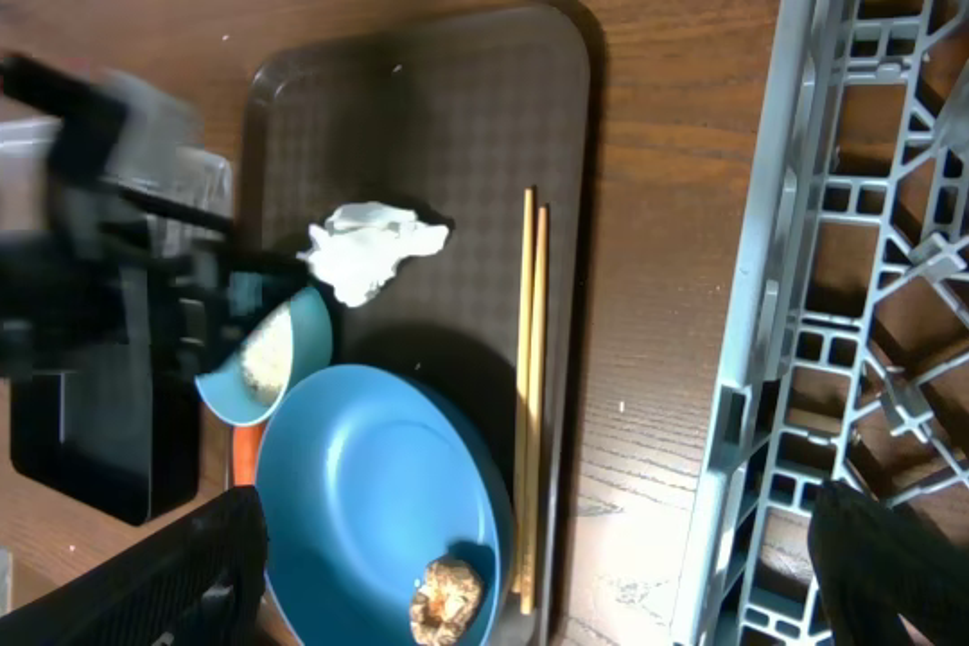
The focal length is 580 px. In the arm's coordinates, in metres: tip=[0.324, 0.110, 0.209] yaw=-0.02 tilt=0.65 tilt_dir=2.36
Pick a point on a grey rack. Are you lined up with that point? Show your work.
Grey rack: at (833, 52)
Spot straight below the gripper: (711, 424)
Error right in the picture: about 0.035 m
Error up in the picture: about 0.139 m
Picture right, in the arm's axes = (cos(yaw), sin(yaw)) = (cos(-0.02), sin(-0.02)) = (1.000, -0.020)
Picture up, in the arm's axes = (-sin(yaw), cos(yaw)) = (0.020, 1.000)
Move = error right * picture right + error up * picture up = 0.035 * (1.000, -0.020) + 0.139 * (0.020, 1.000) = (0.038, 0.138) m
New position = tip + move = (0.324, 0.110) + (0.038, 0.138) = (0.362, 0.248) m
Distance to move = sqrt(0.038^2 + 0.138^2) = 0.143 m
Lined up (within 0.02 m)? 0.143 >= 0.02, so no
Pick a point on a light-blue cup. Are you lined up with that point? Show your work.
Light-blue cup: at (223, 388)
Spot straight below the gripper: (711, 424)
Error right in the picture: about -0.380 m
Error up in the picture: about -0.019 m, ignoring height (the point only appears above the landing spot because of the viewpoint)
Picture right, in the arm's axes = (cos(yaw), sin(yaw)) = (cos(-0.02), sin(-0.02)) = (1.000, -0.020)
Picture up, in the arm's axes = (-sin(yaw), cos(yaw)) = (0.020, 1.000)
Move = error right * picture right + error up * picture up = -0.380 * (1.000, -0.020) + (-0.019) * (0.020, 1.000) = (-0.380, -0.011) m
New position = tip + move = (0.324, 0.110) + (-0.380, -0.011) = (-0.056, 0.099) m
Distance to move = sqrt((-0.380)^2 + (-0.011)^2) = 0.380 m
Lined up (within 0.02 m)? 0.380 >= 0.02, so no
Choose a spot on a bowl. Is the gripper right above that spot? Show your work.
Bowl: at (379, 485)
Spot straight below the gripper: (711, 424)
Error right in the picture: about -0.245 m
Error up in the picture: about -0.079 m
Picture right, in the arm's axes = (cos(yaw), sin(yaw)) = (cos(-0.02), sin(-0.02)) = (1.000, -0.020)
Picture up, in the arm's axes = (-sin(yaw), cos(yaw)) = (0.020, 1.000)
Move = error right * picture right + error up * picture up = -0.245 * (1.000, -0.020) + (-0.079) * (0.020, 1.000) = (-0.247, -0.074) m
New position = tip + move = (0.324, 0.110) + (-0.247, -0.074) = (0.077, 0.036) m
Distance to move = sqrt((-0.247)^2 + (-0.074)^2) = 0.258 m
Lined up (within 0.02 m)? 0.258 >= 0.02, so no
